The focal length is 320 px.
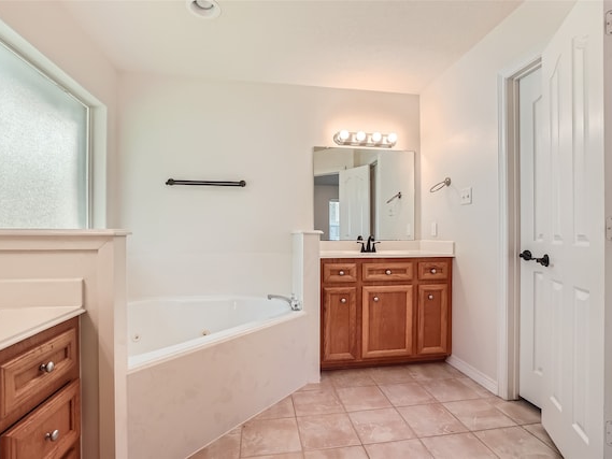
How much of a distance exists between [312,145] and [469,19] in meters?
1.43

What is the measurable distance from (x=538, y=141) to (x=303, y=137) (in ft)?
5.75

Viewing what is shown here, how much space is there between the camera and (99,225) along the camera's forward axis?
2423 mm

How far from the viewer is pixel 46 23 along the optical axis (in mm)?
1746

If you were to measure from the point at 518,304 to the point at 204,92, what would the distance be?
9.21ft

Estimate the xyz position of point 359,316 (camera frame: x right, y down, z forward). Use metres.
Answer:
(0.40, 0.65, 2.39)

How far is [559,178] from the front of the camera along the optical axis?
1428 millimetres

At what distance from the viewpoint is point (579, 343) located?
4.24 feet

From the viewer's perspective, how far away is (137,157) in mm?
2650

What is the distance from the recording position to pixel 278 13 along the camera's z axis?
1.89 m

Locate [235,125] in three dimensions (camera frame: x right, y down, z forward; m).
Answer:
(-0.61, -0.89, 2.78)

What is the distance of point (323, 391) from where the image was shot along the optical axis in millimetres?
2109

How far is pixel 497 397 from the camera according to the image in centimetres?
198

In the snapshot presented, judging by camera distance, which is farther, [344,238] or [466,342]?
[344,238]

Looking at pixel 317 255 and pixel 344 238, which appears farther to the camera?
pixel 344 238

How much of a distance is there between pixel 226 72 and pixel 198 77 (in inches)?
10.8

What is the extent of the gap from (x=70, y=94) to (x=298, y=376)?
2.40 metres

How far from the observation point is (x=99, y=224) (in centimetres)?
243

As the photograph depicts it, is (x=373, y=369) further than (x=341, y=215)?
No

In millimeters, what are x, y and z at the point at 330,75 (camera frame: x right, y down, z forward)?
(206, -1268, 2650)

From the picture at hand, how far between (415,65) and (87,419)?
2.86 m
